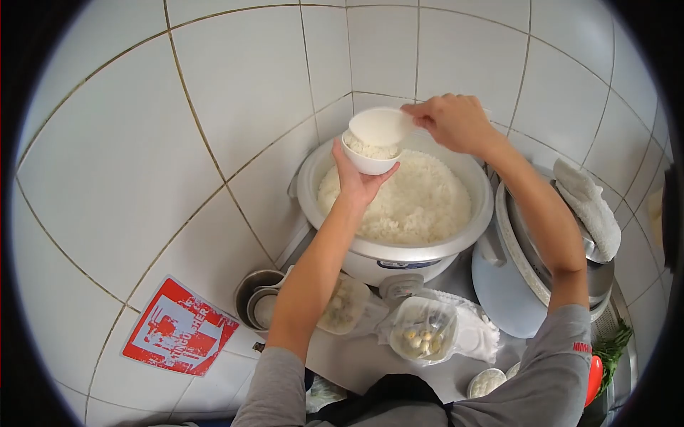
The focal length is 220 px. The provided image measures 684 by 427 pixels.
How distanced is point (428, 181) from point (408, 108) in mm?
333

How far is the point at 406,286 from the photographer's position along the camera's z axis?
1.521ft

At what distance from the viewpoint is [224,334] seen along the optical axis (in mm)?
467

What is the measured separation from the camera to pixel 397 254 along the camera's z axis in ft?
1.134

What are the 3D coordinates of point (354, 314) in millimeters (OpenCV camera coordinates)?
(20, 227, 484)

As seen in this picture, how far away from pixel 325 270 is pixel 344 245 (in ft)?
0.154

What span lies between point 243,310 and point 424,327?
43.3 centimetres

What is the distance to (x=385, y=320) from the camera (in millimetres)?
465

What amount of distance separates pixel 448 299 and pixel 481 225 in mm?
258

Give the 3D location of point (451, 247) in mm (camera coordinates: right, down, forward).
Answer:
(183, 51, 347)

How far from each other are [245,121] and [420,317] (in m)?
0.605

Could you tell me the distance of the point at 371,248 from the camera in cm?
35.4

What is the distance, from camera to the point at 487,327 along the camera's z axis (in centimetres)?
44.6

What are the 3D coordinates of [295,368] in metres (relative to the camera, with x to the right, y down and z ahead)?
(-0.055, 0.164, 0.194)

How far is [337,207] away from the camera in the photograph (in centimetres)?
33.5

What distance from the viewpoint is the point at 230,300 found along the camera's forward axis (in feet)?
1.522

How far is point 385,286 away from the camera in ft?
1.530
